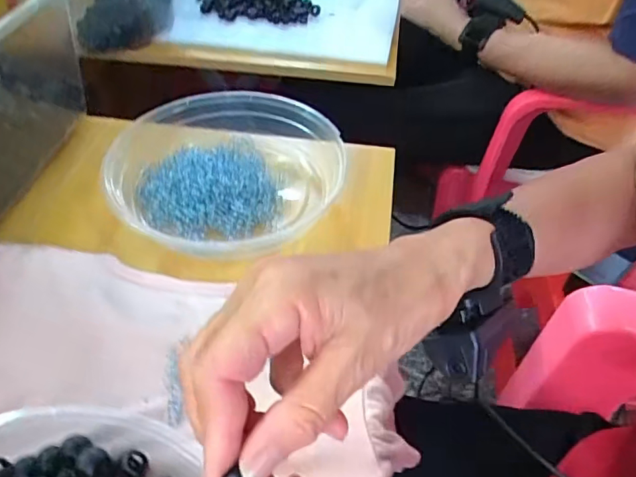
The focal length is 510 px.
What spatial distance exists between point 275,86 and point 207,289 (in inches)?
17.47

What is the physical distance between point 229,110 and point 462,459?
15.82 inches

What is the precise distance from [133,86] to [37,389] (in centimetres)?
56.6

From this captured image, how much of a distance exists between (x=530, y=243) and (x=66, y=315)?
1.015 ft

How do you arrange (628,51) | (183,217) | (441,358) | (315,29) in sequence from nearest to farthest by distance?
(441,358) < (183,217) < (628,51) < (315,29)

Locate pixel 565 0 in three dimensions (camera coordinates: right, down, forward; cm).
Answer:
(32.4, -31.1, 66.4)

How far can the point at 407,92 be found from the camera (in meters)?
0.785

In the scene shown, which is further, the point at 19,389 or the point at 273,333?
the point at 19,389

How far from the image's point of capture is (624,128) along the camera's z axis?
729 mm

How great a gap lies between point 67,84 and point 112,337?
0.873 ft

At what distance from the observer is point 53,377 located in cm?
33.3

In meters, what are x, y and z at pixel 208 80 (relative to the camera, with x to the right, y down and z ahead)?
(-0.161, -0.233, 0.750)

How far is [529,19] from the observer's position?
0.675 metres

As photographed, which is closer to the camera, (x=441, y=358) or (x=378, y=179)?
(x=441, y=358)

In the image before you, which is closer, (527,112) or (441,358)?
(441,358)

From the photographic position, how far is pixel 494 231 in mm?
260

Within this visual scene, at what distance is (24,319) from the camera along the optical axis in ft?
1.166

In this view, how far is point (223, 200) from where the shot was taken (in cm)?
42.6

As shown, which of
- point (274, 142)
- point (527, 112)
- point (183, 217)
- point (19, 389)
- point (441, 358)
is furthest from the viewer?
point (527, 112)

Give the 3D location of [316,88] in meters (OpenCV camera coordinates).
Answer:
(-0.002, -0.219, 0.739)

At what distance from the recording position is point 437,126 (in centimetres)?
85.0

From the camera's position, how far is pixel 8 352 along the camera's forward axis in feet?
1.121

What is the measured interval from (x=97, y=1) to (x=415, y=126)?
515 millimetres
